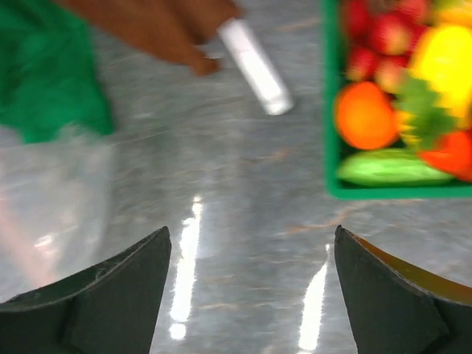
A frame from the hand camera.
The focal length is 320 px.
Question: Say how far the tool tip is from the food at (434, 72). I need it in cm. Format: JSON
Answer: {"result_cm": 25.3}

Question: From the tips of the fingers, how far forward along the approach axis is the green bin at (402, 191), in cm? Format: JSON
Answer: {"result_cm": 13.4}

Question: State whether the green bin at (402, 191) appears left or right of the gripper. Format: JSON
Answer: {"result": "right"}

